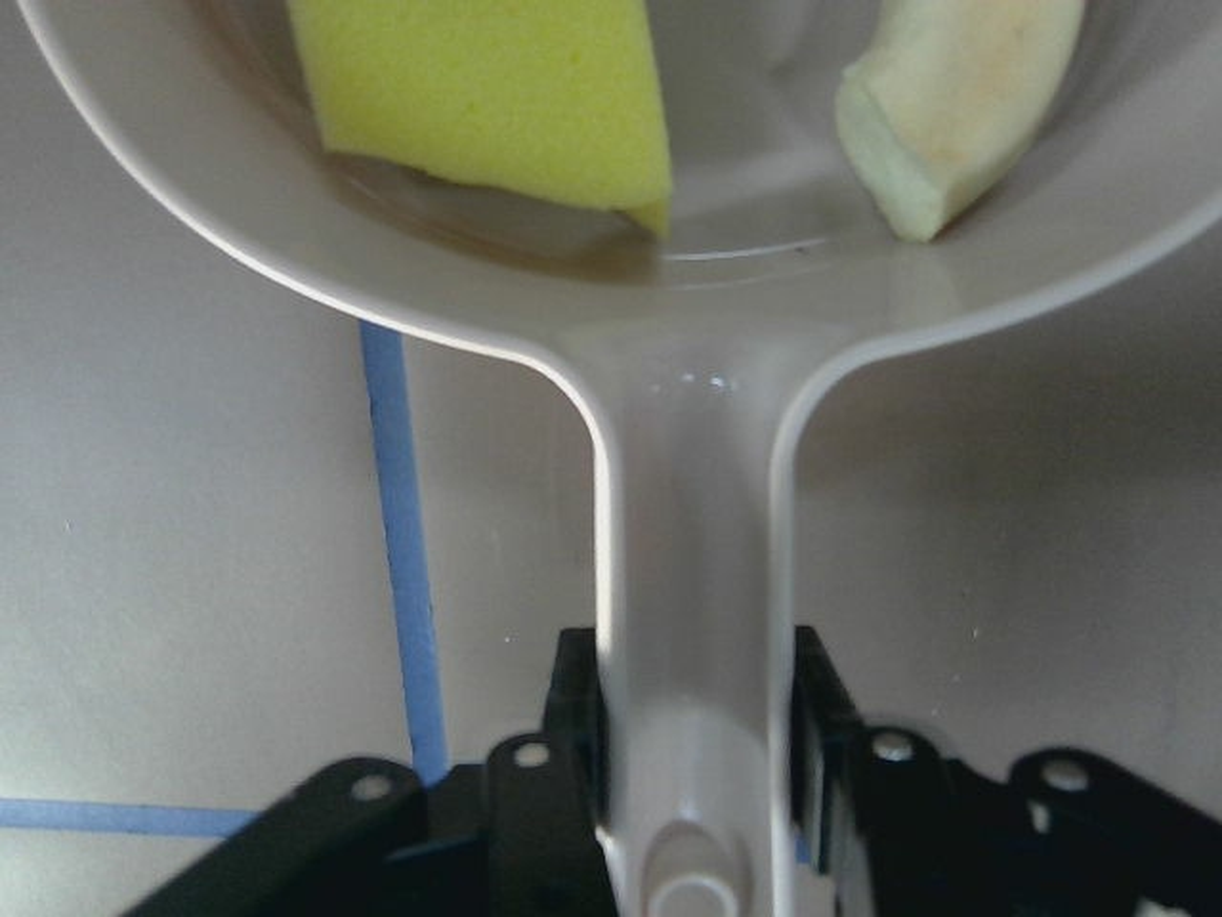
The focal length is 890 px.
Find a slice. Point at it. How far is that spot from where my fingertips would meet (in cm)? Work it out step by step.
Where the fingertips would meet: pixel (690, 673), depth ≈ 15.9 cm
Slice: pixel (527, 96), depth ≈ 16.6 cm
Ahead = object depth - fingertip depth = 16.6 - 15.9 = 0.7 cm
Right of the fingertips ≈ -3.0 cm
Down from the fingertips ≈ -10.5 cm
Straight-line distance = √(ahead² + right² + down²) = √(0.7² + (-3.0)² + (-10.5)²) = 10.9 cm
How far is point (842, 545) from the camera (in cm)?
21.1
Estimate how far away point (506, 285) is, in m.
0.18
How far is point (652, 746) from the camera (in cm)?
13.8
